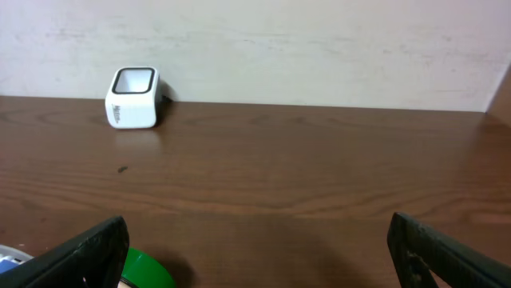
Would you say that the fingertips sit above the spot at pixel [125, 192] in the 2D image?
No
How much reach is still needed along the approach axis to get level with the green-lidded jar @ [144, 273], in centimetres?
Around 6.1 centimetres
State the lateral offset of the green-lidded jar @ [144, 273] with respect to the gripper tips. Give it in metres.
0.080 metres to the left
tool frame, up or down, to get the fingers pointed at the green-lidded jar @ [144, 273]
Down
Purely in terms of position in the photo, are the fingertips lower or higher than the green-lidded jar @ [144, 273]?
Higher
